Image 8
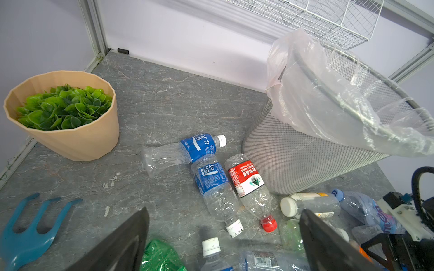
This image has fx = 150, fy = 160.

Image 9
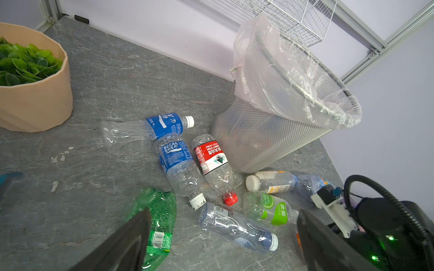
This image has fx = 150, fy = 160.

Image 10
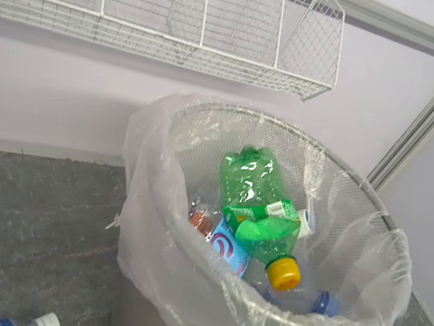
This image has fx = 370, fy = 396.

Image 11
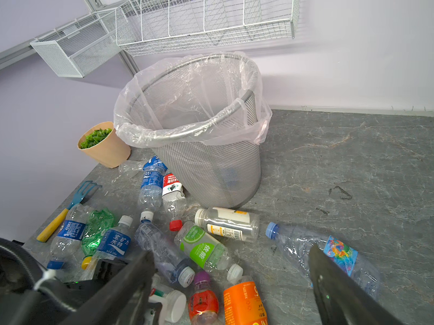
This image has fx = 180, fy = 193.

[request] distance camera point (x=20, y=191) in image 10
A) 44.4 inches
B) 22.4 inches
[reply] B) 22.4 inches
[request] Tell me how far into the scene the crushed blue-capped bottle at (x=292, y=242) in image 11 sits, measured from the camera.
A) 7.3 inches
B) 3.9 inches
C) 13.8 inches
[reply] C) 13.8 inches
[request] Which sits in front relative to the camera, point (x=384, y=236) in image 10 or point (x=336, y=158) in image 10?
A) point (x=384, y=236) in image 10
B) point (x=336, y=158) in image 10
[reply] A) point (x=384, y=236) in image 10
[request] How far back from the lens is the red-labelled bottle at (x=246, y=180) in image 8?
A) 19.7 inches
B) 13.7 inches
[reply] B) 13.7 inches
